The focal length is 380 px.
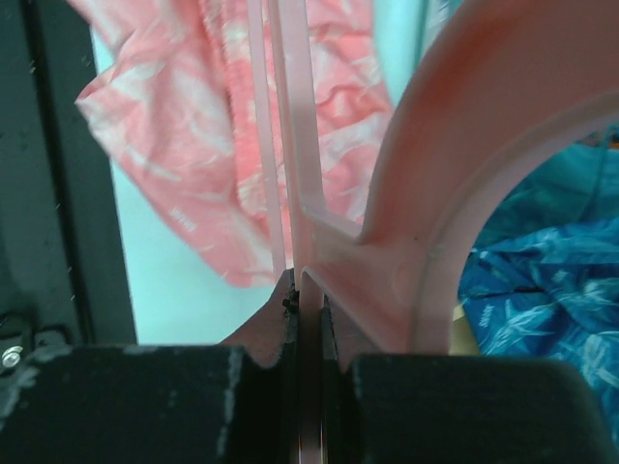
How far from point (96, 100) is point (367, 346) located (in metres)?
0.26

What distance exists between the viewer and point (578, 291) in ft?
1.30

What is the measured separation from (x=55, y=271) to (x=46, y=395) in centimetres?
32.8

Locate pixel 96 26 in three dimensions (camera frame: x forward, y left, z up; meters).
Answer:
(0.272, 0.158, 0.151)

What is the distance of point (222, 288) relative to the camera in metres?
0.36

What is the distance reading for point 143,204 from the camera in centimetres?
32.1

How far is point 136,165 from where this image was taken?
278mm

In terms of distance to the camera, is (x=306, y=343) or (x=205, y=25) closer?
(x=306, y=343)

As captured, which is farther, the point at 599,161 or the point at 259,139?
the point at 599,161

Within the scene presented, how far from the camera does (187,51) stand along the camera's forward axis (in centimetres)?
28.4

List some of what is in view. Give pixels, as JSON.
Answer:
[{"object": "hanger", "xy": [334, 247]}]

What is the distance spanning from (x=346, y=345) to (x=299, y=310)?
0.03 metres

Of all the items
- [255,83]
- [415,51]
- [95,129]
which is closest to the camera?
[95,129]

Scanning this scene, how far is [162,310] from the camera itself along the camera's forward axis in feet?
1.12

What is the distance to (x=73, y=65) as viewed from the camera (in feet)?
0.95

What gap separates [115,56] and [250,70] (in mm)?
99

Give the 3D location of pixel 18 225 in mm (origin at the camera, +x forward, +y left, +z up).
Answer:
(287, 226, 7)

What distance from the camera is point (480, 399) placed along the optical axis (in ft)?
0.10
